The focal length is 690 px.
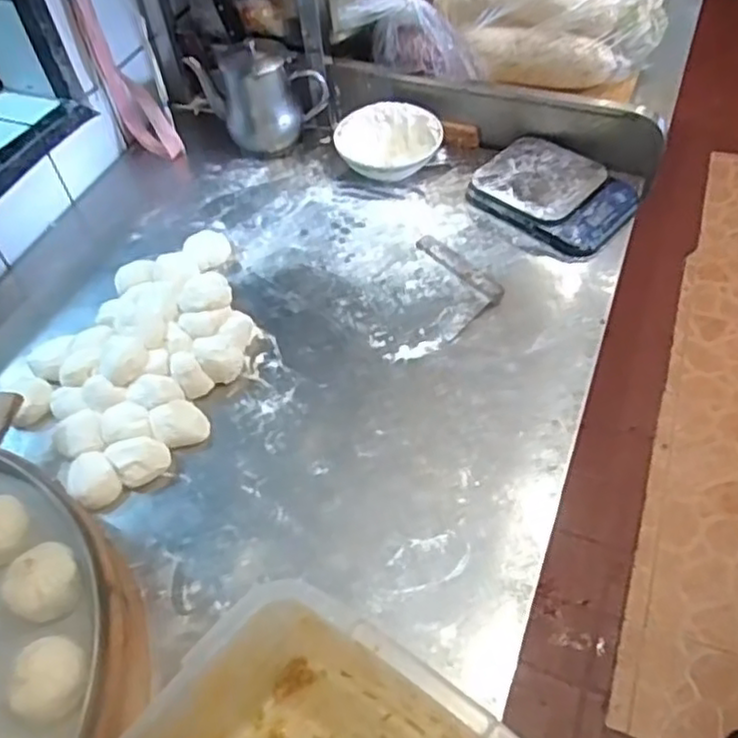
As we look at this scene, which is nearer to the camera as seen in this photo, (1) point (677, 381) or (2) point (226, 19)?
(2) point (226, 19)

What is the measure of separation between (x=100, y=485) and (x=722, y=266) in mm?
1806

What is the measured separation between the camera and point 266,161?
1.09m

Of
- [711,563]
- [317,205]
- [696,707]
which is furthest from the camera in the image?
[711,563]

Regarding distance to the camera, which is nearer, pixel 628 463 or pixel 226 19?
pixel 226 19

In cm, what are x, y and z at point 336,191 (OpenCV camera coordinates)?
(-4.9, -26.7, 104.0)

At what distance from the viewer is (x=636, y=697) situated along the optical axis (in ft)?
4.27

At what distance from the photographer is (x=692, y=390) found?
169.4 centimetres

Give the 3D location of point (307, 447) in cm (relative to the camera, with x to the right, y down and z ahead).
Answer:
(-6.8, 8.7, 76.9)

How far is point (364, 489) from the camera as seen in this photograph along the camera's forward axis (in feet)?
2.40

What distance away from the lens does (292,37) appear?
1.06 m

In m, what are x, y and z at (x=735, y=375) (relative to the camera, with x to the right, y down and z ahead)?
(0.897, 0.016, 1.696)

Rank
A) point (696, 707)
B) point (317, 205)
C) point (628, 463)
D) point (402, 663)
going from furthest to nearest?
point (628, 463), point (696, 707), point (317, 205), point (402, 663)

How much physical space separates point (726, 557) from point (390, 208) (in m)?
1.04

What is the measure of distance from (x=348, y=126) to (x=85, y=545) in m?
0.70

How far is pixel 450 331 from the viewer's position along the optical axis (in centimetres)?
84.8

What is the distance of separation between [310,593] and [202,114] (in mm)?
947

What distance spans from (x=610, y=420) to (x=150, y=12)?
124.9 centimetres

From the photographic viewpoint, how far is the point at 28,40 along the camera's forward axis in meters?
0.97

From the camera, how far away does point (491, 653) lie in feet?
2.05

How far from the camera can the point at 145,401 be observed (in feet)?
2.59

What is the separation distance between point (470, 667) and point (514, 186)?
0.64m

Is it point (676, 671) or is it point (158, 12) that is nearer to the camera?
point (158, 12)
